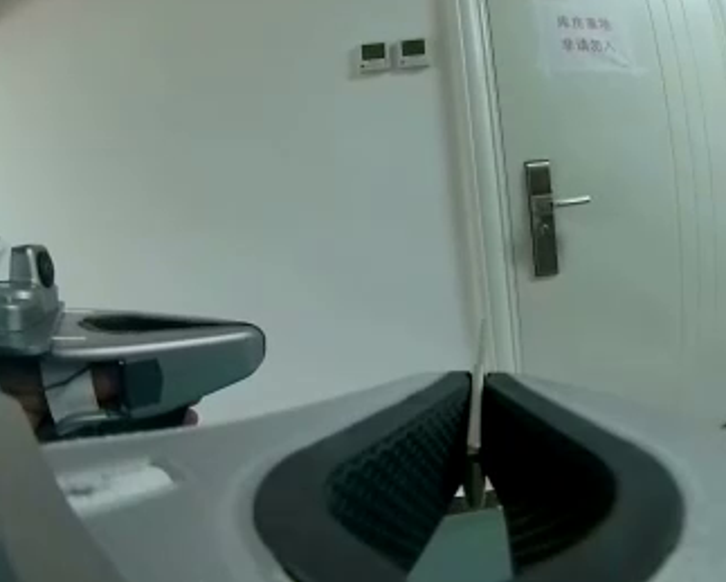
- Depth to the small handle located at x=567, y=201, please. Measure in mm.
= 780
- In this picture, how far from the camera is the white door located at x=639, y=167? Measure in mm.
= 703
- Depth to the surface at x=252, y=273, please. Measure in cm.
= 99.8
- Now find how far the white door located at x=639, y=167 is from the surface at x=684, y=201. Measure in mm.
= 201
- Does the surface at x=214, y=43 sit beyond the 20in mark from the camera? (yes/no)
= yes
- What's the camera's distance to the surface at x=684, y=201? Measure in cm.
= 69.2
